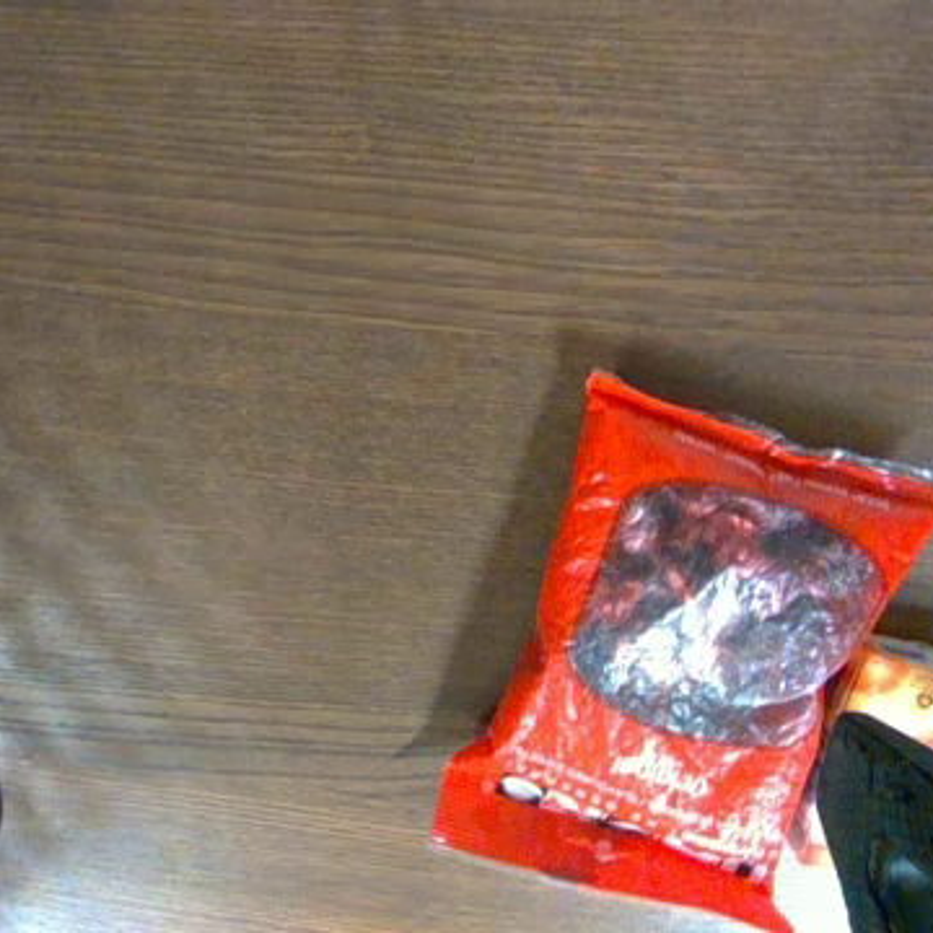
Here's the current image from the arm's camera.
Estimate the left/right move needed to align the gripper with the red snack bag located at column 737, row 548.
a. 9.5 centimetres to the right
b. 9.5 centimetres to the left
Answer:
a
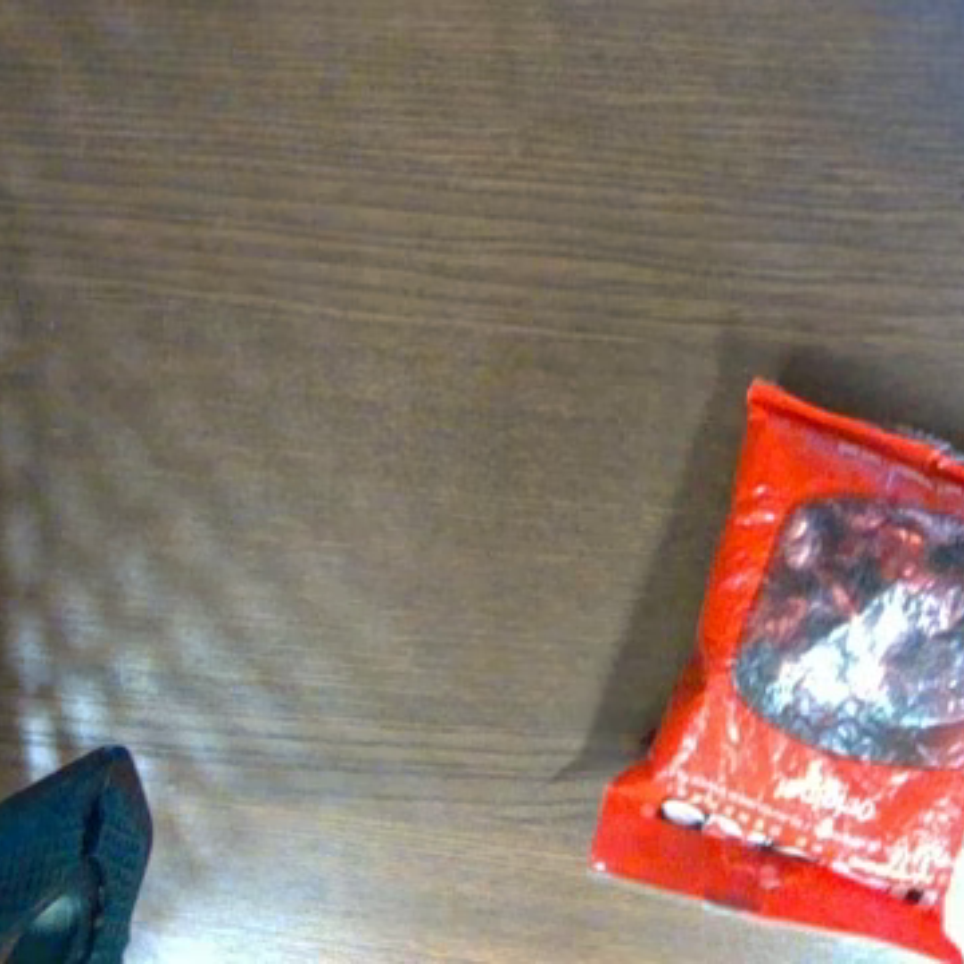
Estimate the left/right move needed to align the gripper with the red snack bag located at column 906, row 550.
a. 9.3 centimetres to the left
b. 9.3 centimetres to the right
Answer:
b
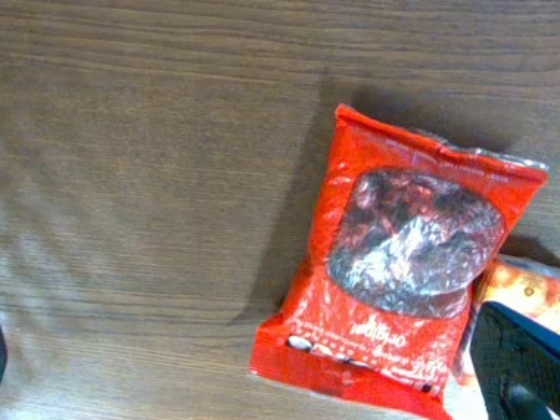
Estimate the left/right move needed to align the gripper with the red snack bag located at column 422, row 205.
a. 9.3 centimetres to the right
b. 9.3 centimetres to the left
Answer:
a
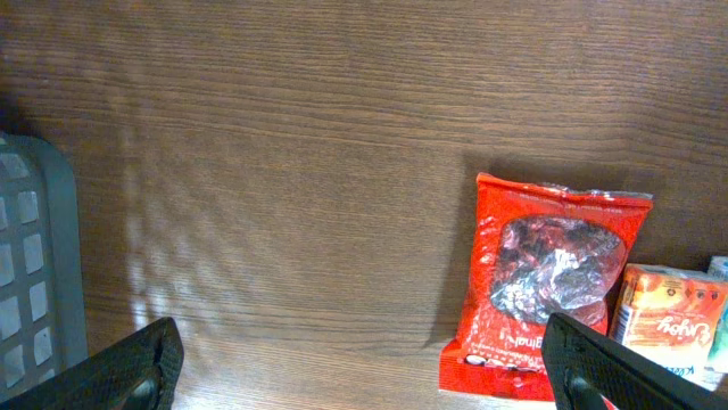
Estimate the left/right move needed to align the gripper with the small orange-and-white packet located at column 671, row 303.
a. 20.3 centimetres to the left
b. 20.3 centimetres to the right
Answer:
b
